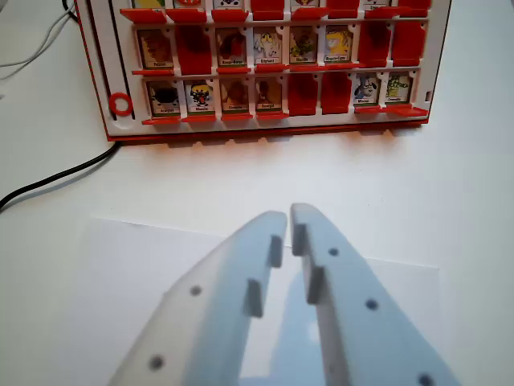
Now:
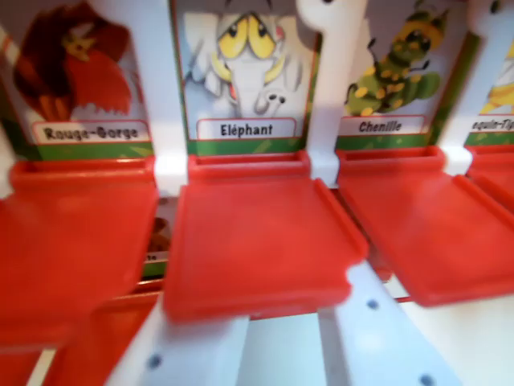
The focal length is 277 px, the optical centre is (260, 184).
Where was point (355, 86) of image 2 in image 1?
[292, 48]
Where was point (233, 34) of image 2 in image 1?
[263, 37]
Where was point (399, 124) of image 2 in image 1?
[306, 58]
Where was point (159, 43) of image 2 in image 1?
[250, 39]
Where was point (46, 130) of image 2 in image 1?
[222, 61]
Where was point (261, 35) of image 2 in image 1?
[269, 37]
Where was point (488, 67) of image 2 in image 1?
[322, 41]
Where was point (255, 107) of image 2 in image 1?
[269, 54]
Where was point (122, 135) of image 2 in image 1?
[238, 62]
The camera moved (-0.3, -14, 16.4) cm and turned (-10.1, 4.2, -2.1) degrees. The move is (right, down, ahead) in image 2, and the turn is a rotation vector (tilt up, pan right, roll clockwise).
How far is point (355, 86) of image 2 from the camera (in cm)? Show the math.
In image 1: (292, 48)
Lens distortion: small
With the camera's turn undone = (292, 48) rotated by (10.1, -4.2, 2.1) degrees = (280, -17)
Disparity in y = -17 - 86 = -103 px
Pixels from centre = -17 - 184 = -201 px
Depth = (focal length * move down - pixels from centre * move ahead) / disparity = (277 * (-14) - (-201) * 16.4) / (-103) = (-3878 - (-3296.4)) / (-103) = -581.6 / (-103) = 5.6 cm
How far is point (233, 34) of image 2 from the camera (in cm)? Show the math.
In image 1: (263, 37)
Lens distortion: small
With the camera's turn undone = (263, 37) rotated by (10.1, -4.2, 2.1) degrees = (249, -33)
Disparity in y = -33 - 34 = -67 px
Pixels from centre = -33 - 184 = -217 px
Depth = (focal length * move down - pixels from centre * move ahead) / disparity = (277 * (-14) - (-217) * 16.4) / (-67) = (-3878 - (-3558.8)) / (-67) = -319.2 / (-67) = 4.8 cm
